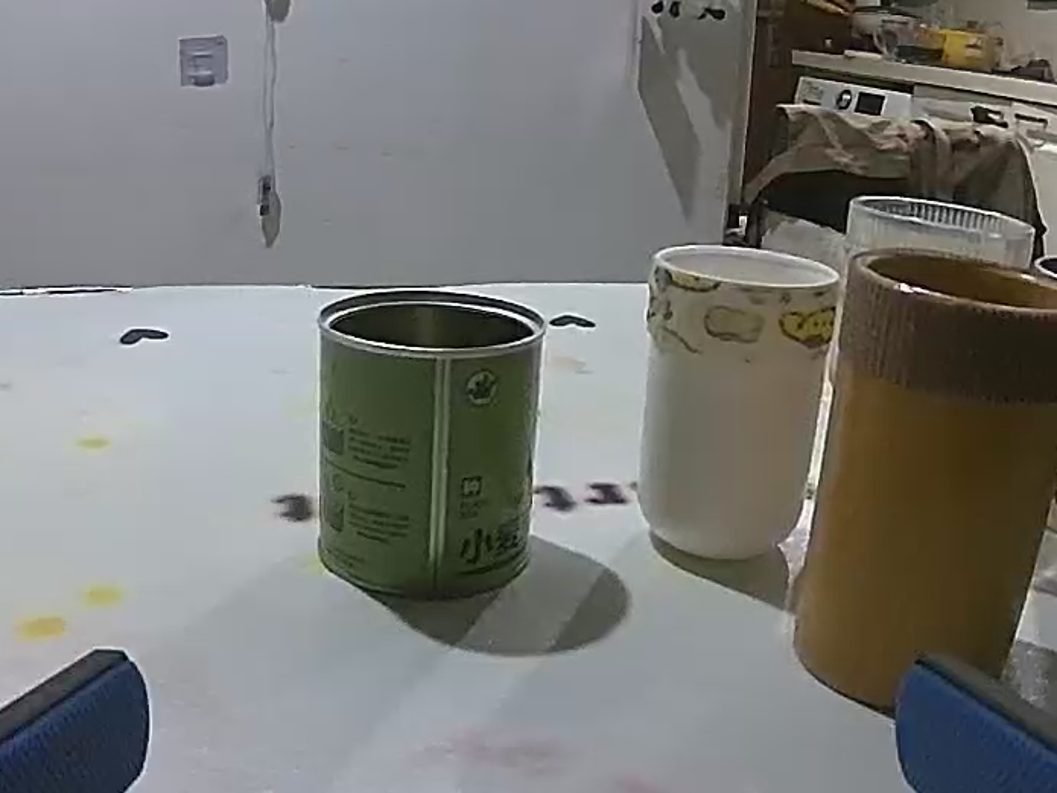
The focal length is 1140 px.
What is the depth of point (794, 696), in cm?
31.0
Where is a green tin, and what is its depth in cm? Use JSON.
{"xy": [428, 375], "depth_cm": 33.4}
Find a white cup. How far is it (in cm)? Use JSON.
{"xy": [739, 320], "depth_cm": 35.4}
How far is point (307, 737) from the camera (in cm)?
28.0
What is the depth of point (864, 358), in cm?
29.0
